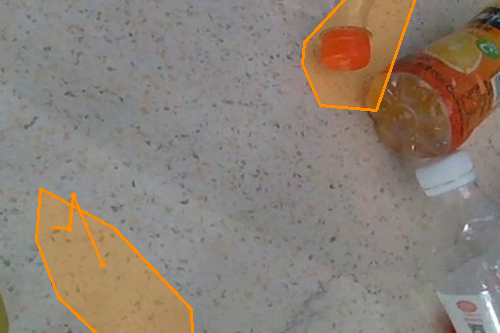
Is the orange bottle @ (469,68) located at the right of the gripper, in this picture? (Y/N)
Y.
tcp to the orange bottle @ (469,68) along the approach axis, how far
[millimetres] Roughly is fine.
228
